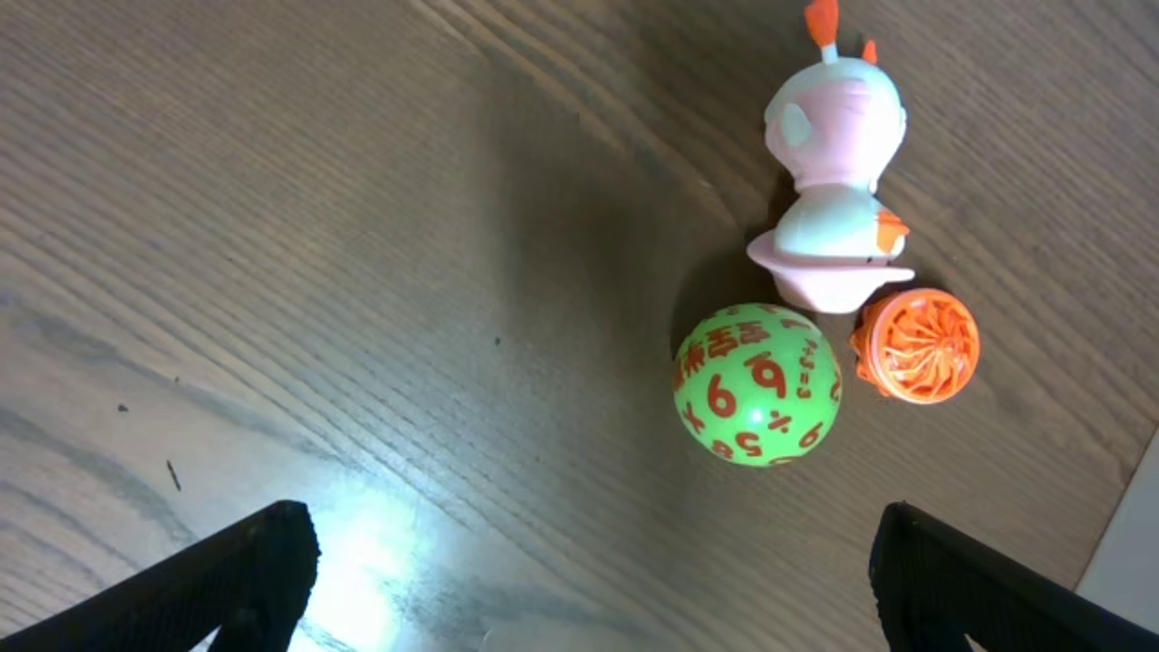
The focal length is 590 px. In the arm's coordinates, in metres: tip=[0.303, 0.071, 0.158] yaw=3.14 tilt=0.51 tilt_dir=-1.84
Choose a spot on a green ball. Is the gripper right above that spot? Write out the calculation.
Green ball: at (757, 370)
Going straight down, the gripper lands at: (524, 412)
Offset right in the picture ≈ 0.080 m
Offset up in the picture ≈ 0.022 m
Picture right, in the arm's axes = (cos(yaw), sin(yaw)) = (cos(3.14), sin(3.14)) = (-1.000, 0.002)
Picture up, in the arm's axes = (-sin(yaw), cos(yaw)) = (-0.002, -1.000)
Move = offset right × picture right + offset up × picture up = 0.080 × (-1.000, 0.002) + 0.022 × (-0.002, -1.000) = (-0.080, -0.022) m
New position = tip + move = (0.303, 0.071) + (-0.080, -0.022) = (0.223, 0.049) m
Distance to move = √((-0.080)² + (-0.022)²) = 0.083 m
Lined up (within 0.02 m)? 0.083 ≥ 0.02, so no
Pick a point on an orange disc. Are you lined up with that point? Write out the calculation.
Orange disc: at (915, 341)
Going straight down, the gripper lands at: (524, 412)
Offset right in the picture ≈ 0.171 m
Offset up in the picture ≈ 0.033 m
Picture right, in the arm's axes = (cos(yaw), sin(yaw)) = (cos(3.14), sin(3.14)) = (-1.000, 0.002)
Picture up, in the arm's axes = (-sin(yaw), cos(yaw)) = (-0.002, -1.000)
Move = offset right × picture right + offset up × picture up = 0.171 × (-1.000, 0.002) + 0.033 × (-0.002, -1.000) = (-0.171, -0.033) m
New position = tip + move = (0.303, 0.071) + (-0.171, -0.033) = (0.132, 0.038) m
Distance to move = √((-0.171)² + (-0.033)²) = 0.174 m
Lined up (within 0.02 m)? 0.174 ≥ 0.02, so no
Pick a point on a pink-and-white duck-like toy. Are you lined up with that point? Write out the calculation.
Pink-and-white duck-like toy: at (835, 115)
Going straight down, the gripper lands at: (524, 412)
Offset right in the picture ≈ 0.120 m
Offset up in the picture ≈ 0.123 m
Picture right, in the arm's axes = (cos(yaw), sin(yaw)) = (cos(3.14), sin(3.14)) = (-1.000, 0.002)
Picture up, in the arm's axes = (-sin(yaw), cos(yaw)) = (-0.002, -1.000)
Move = offset right × picture right + offset up × picture up = 0.120 × (-1.000, 0.002) + 0.123 × (-0.002, -1.000) = (-0.120, -0.123) m
New position = tip + move = (0.303, 0.071) + (-0.120, -0.123) = (0.183, -0.052) m
Distance to move = √((-0.120)² + (-0.123)²) = 0.172 m
Lined up (within 0.02 m)? 0.172 ≥ 0.02, so no
